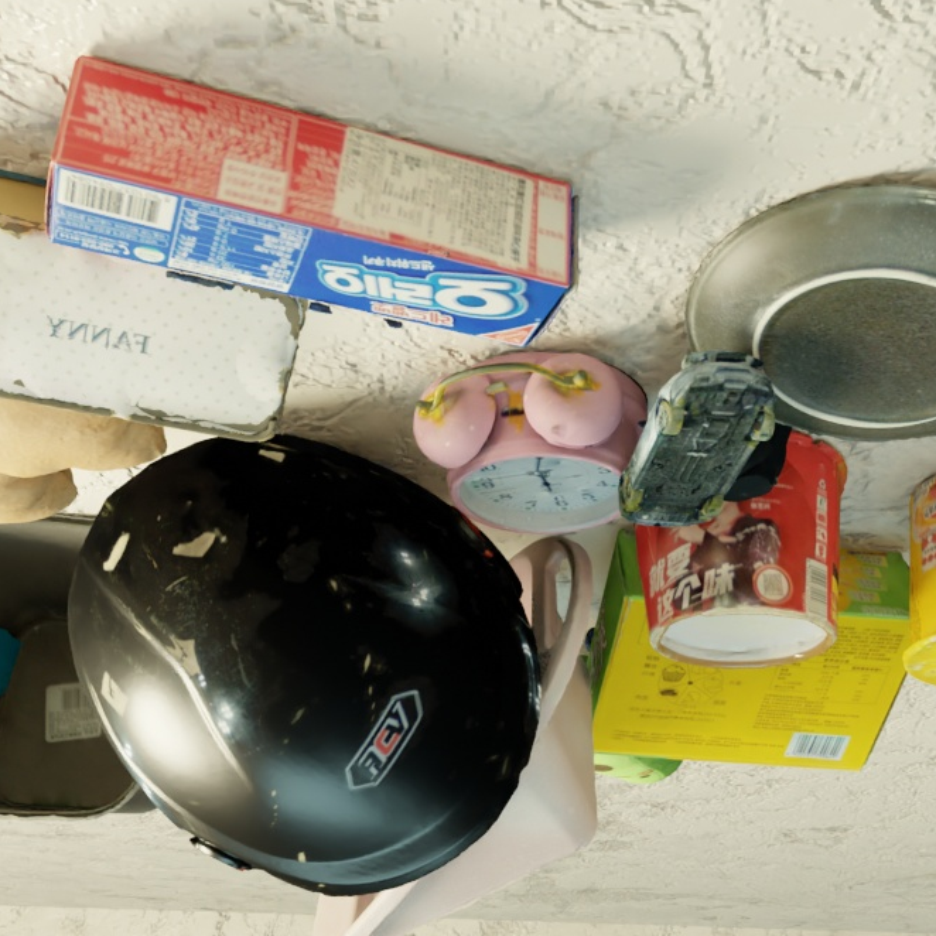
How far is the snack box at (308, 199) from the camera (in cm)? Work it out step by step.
Edge pixels: (53, 149), (574, 276)
Physical size: about 21.9 cm
Size in pixels = sqrt((574 - 53)^2 + (276 - 149)^2) = 536 px
Focal length: about 1300 px
Depth = focal length * physical size / size in pixels = 1300 * 21.9 / 536 = 53.1 cm
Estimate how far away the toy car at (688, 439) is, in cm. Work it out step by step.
Edge pixels: (754, 357), (637, 524)
Physical size: about 10.1 cm
Size in pixels = sqrt((754 - 637)^2 + (524 - 357)^2) = 204 px
Depth = focal length * physical size / size in pixels = 1300 * 10.1 / 204 = 64.4 cm
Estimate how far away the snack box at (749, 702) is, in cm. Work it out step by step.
Edge pixels: (591, 647), (904, 645)
Physical size: about 21.9 cm
Size in pixels = sqrt((904 - 591)^2 + (647 - 645)^2) = 313 px
Depth = focal length * physical size / size in pixels = 1300 * 21.9 / 313 = 91.0 cm
